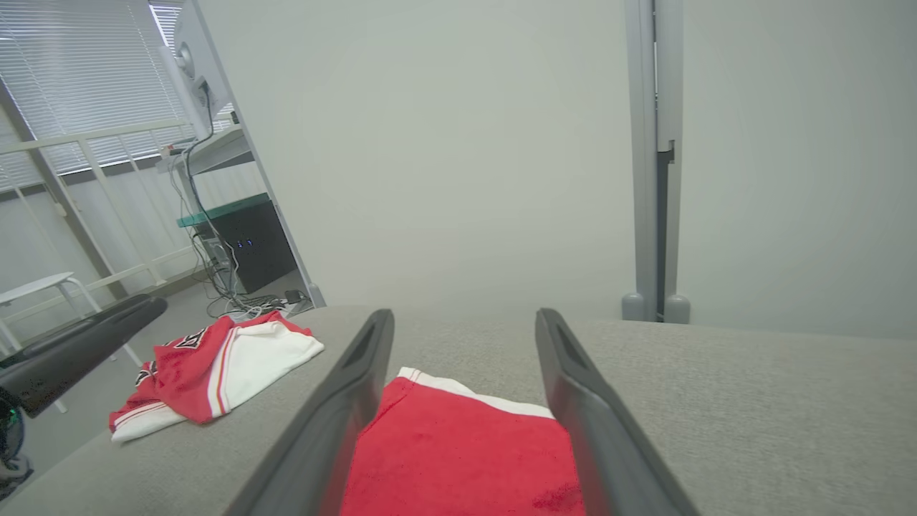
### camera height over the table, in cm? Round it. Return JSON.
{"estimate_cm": 19}

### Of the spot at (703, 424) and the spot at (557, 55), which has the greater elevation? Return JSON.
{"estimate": "spot at (557, 55)"}

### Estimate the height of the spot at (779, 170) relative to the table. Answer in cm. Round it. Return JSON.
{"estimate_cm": 10}

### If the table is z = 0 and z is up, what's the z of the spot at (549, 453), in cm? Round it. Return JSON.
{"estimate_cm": 4}

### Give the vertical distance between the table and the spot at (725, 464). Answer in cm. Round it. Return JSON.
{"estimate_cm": 0}

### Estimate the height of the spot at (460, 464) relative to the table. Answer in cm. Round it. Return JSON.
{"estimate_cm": 4}

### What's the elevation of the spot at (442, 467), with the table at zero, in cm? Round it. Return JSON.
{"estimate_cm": 4}

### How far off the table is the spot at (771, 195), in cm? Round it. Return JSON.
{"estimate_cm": 7}

